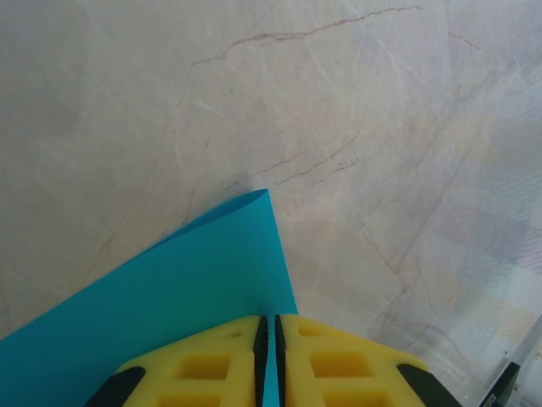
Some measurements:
Which way should you move, and how far in each direction, so you point directly at the teal sheet at [217, 271]? (Unit: cm) left by 1.2 cm; up by 2.6 cm
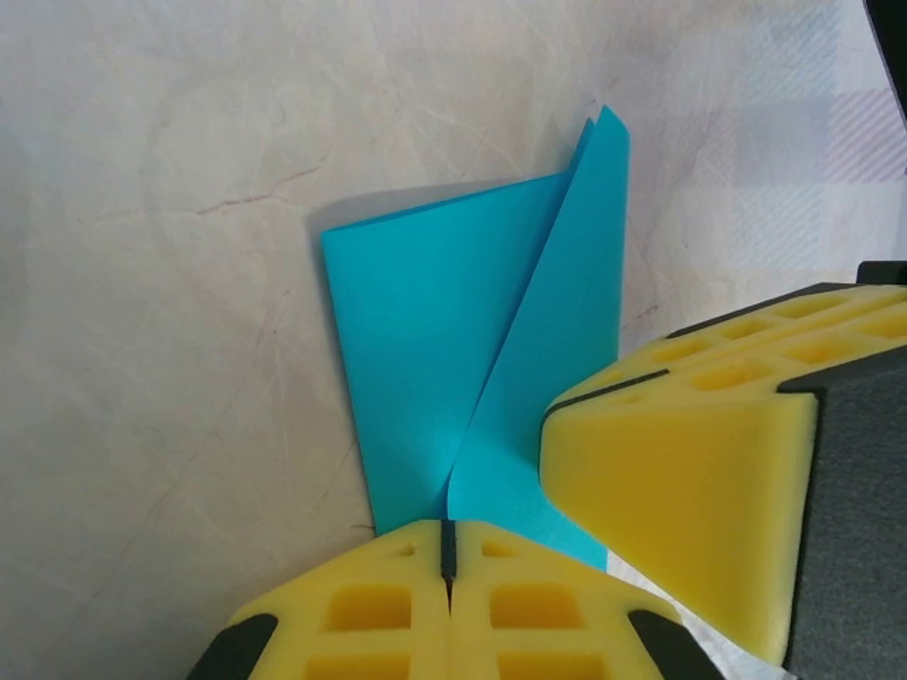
Which way should you move, and how far in each direction, so you point directly at the teal-blue paper at [561, 339]? (Unit: cm) right by 2.1 cm; up by 2.6 cm
